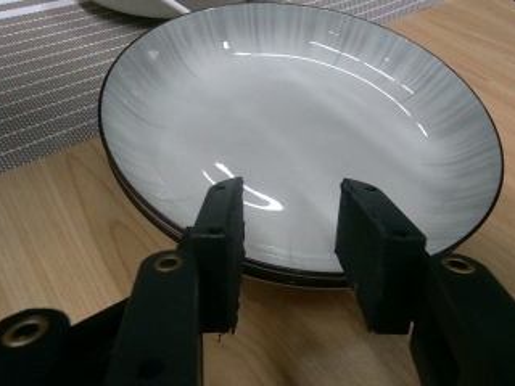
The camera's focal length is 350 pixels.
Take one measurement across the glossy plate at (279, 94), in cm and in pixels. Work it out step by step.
Physical span ≈ 16.5 cm
Edges: (100, 112), (501, 179)
Span in the image = √((501 − 100)² + (179 − 112)²) = 407 px
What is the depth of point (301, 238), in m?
0.149
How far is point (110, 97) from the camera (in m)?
0.150
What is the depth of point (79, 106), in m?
0.202
